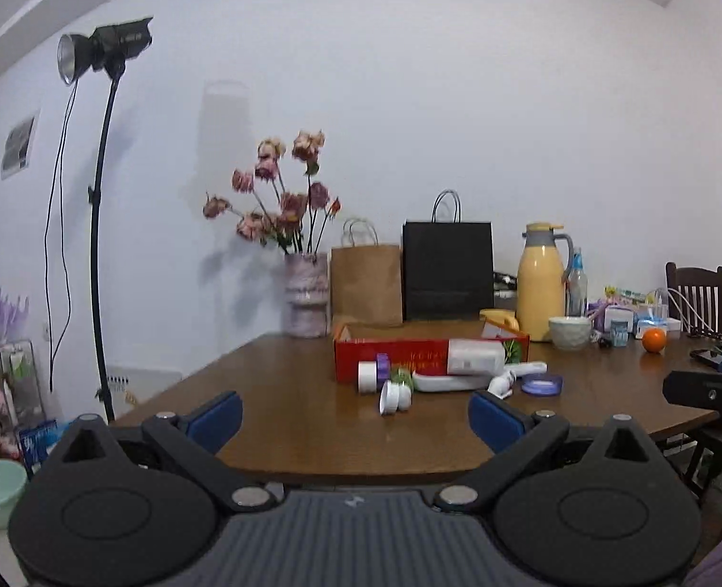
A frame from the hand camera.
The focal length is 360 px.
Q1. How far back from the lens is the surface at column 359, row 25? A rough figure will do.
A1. about 41 in

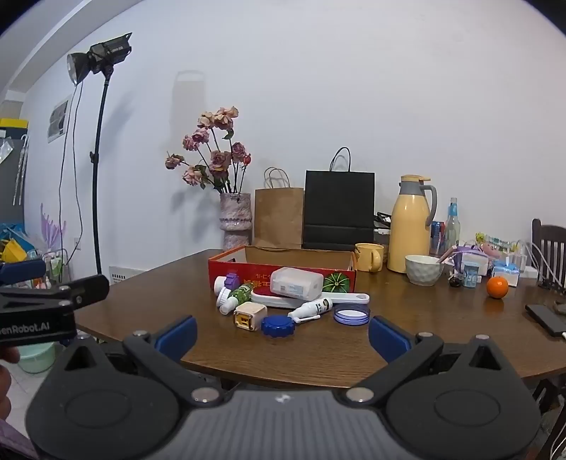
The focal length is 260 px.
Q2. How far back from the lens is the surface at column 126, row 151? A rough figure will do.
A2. about 48 in

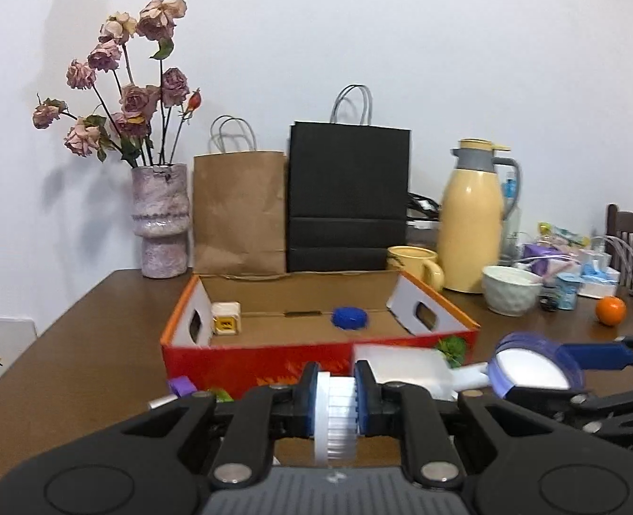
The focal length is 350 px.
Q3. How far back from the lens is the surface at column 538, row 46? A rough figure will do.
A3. about 31 in

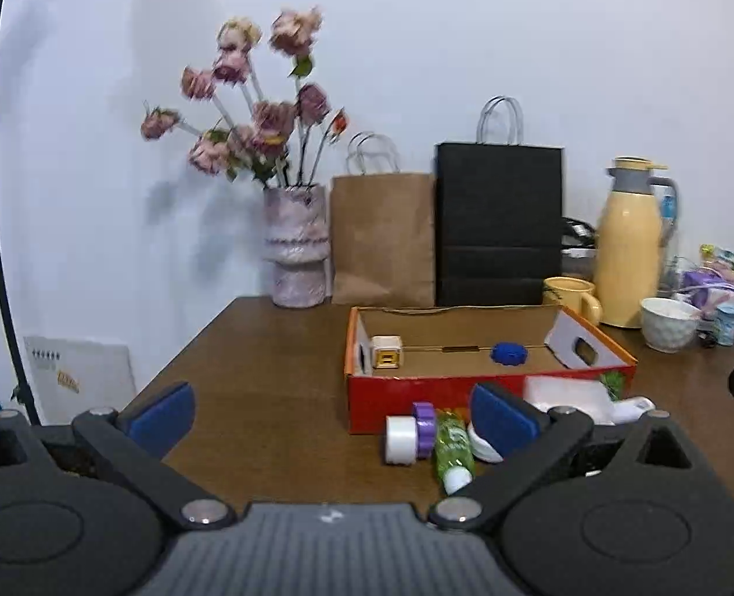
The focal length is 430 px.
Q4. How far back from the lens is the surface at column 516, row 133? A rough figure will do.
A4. about 34 in

